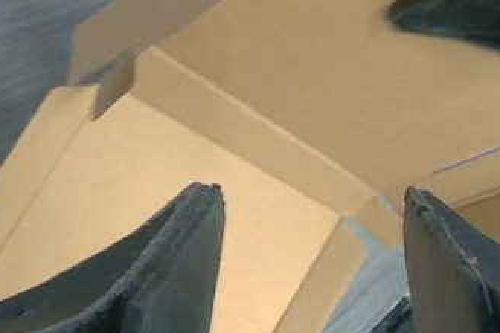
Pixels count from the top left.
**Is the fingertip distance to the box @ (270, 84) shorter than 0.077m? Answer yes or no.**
no

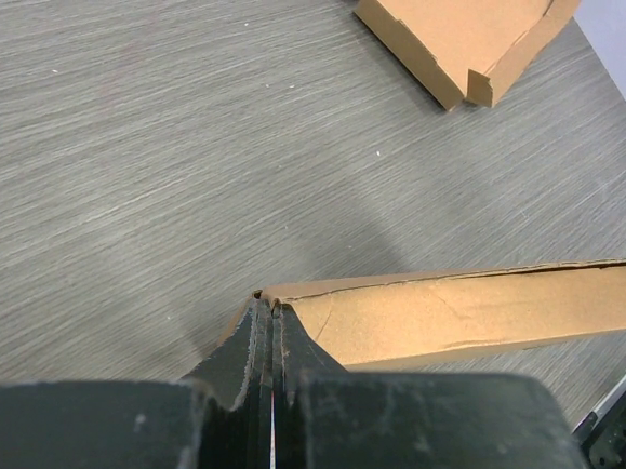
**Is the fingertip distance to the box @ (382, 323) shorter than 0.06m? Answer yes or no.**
yes

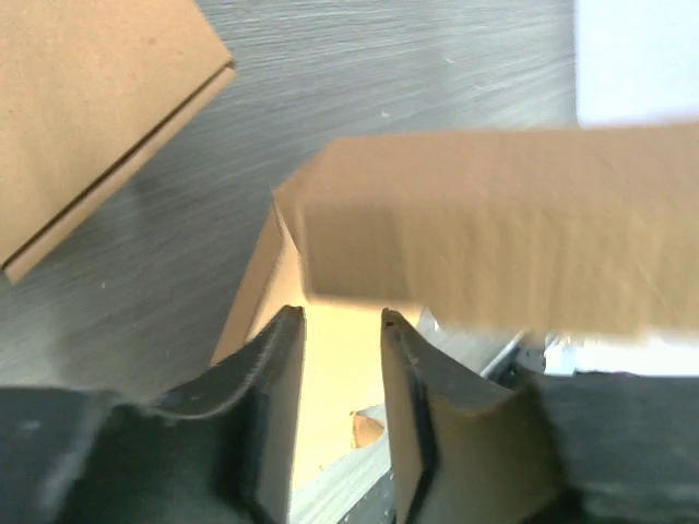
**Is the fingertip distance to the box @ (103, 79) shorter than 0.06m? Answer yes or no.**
no

